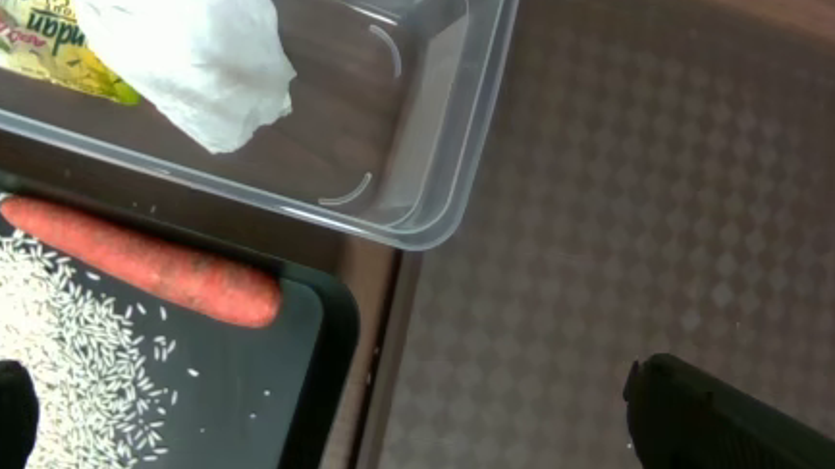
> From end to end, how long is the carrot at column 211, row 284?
The longest visible dimension of the carrot at column 211, row 284 is 133 mm.
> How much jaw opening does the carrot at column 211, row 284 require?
The width across the carrot at column 211, row 284 works out to 22 mm.
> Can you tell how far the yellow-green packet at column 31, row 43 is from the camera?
The scene depth at the yellow-green packet at column 31, row 43 is 290 mm.
